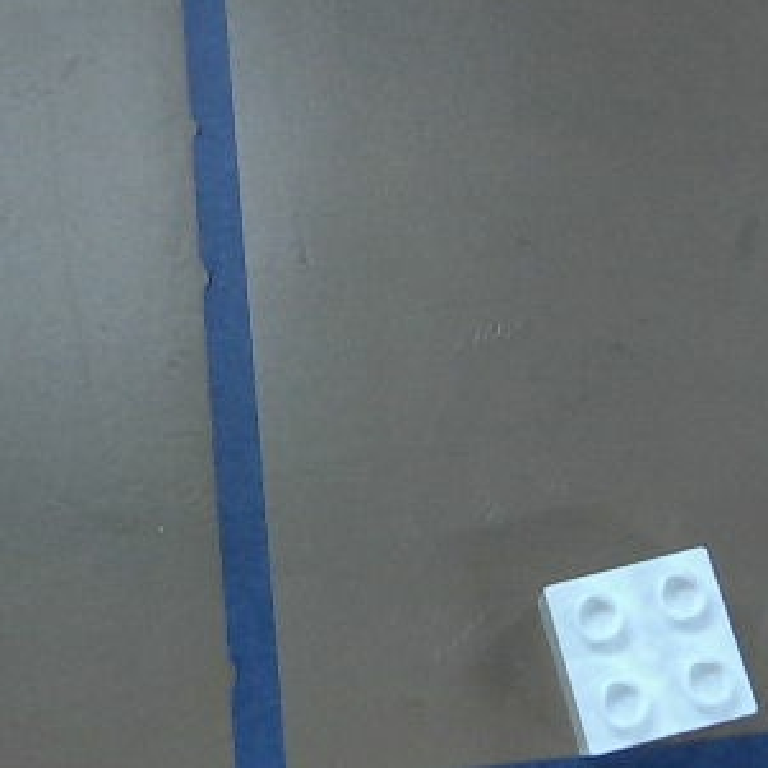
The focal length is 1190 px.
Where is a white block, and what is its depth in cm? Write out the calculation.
Pixel: (649, 659)
Opposite edges: (560, 674), (730, 629)
Apparent size = √((730 - 560)² + (674 - 629)²) = 176 px
True size ≈ 3.2 cm
Depth = focal length · true size / apparent size = 1190 · 3.2 / 176 = 21.6 cm
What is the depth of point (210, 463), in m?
0.249
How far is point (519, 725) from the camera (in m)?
0.234
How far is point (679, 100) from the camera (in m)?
0.267
